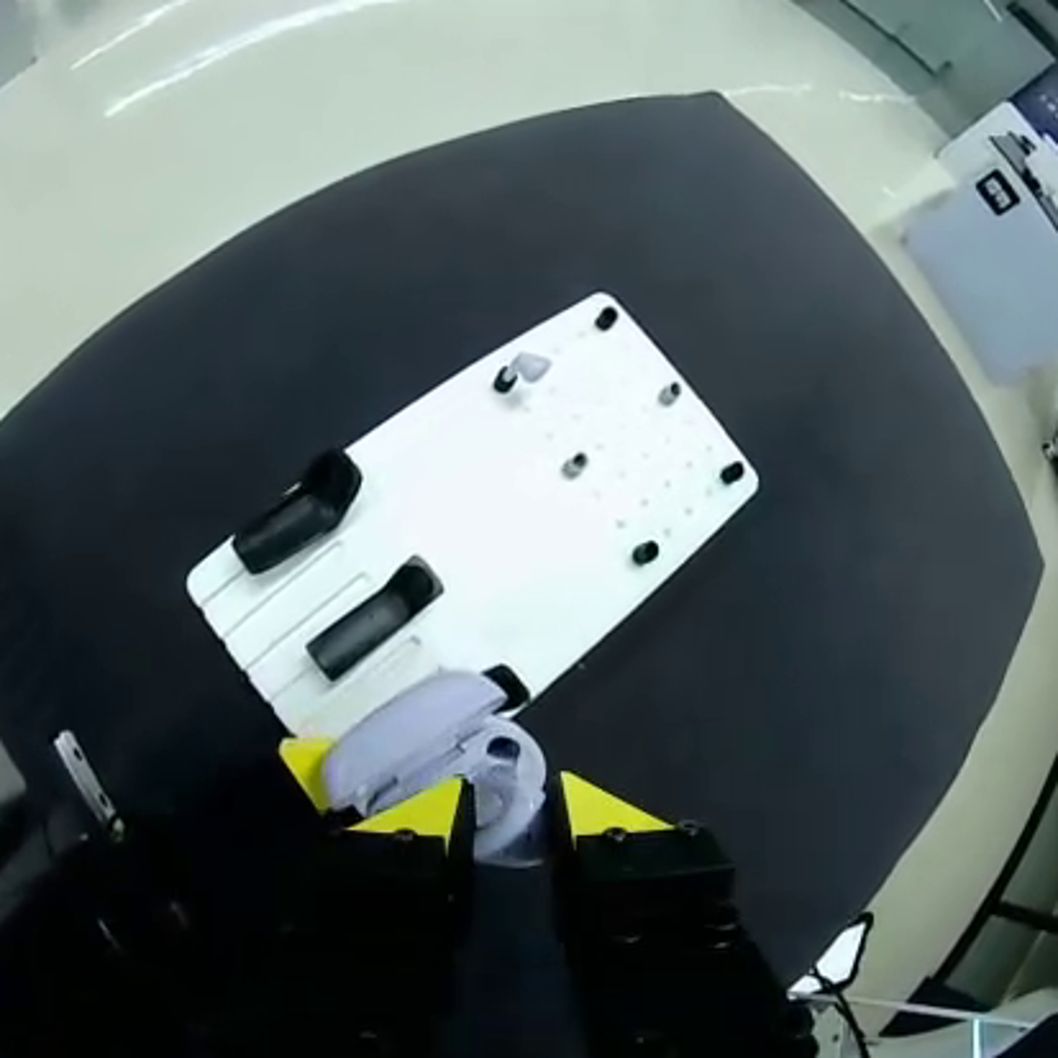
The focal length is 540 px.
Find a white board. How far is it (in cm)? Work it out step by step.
Location: (529, 541)
Edges: (386, 423), (571, 666)
Size in pixels = √((571 − 386)² + (666 − 423)²) = 305 px
Real size ≈ 15.7 cm
Distance from the camera = focal length × real size ÷ size in pixels = 540 × 15.7 ÷ 305 = 27.8 cm
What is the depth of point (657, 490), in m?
0.297
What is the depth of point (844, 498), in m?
0.343
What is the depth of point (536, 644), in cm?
27.1
